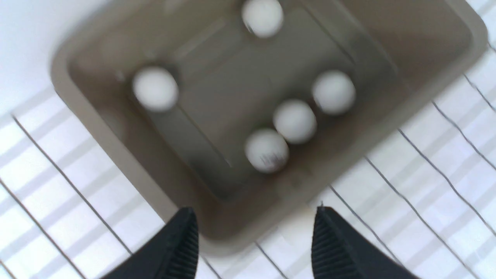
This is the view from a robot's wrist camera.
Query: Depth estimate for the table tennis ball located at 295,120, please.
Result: 33.0 centimeters.
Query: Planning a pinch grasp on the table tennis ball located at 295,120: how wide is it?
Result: 4.5 centimeters.
